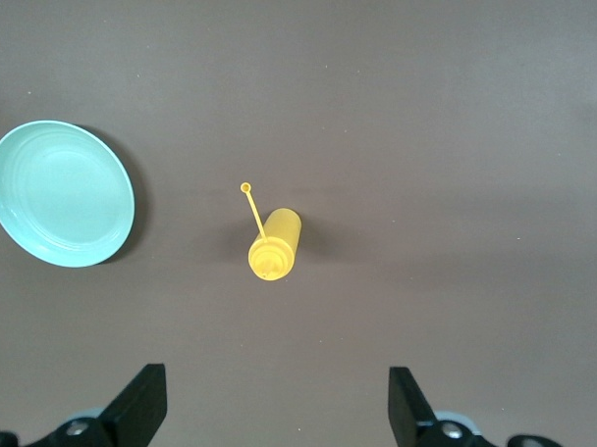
Reaching the yellow bottle located at (x=274, y=245) means the fingers travel 0.7 inches to the left, 1.0 inches up and 8.7 inches forward.
